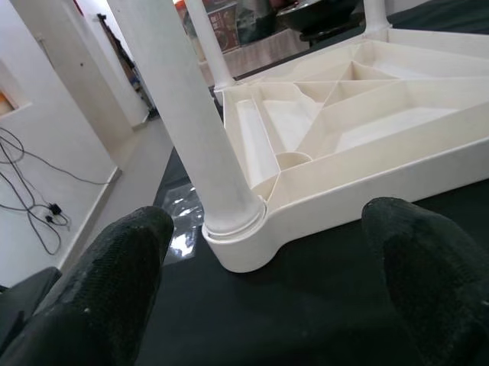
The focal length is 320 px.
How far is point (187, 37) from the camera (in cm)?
18.9
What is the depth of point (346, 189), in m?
0.239
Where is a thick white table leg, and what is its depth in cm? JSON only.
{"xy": [150, 24], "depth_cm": 17.7}
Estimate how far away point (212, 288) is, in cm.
27.3
